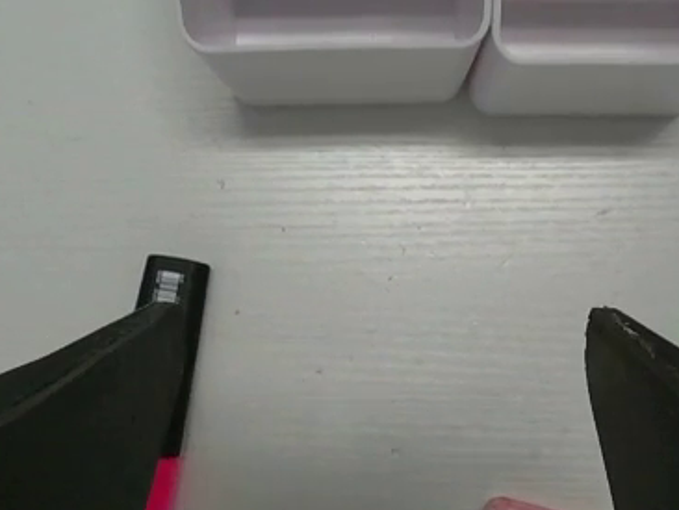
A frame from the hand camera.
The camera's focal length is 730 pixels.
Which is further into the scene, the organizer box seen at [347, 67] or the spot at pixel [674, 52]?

the spot at pixel [674, 52]

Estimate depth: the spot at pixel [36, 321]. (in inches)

11.5 in

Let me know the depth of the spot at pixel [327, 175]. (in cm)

28.9 cm

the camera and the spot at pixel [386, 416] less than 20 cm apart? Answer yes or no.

no

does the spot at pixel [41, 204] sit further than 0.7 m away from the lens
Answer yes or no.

no

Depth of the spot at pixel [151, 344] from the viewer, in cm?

13.7 cm

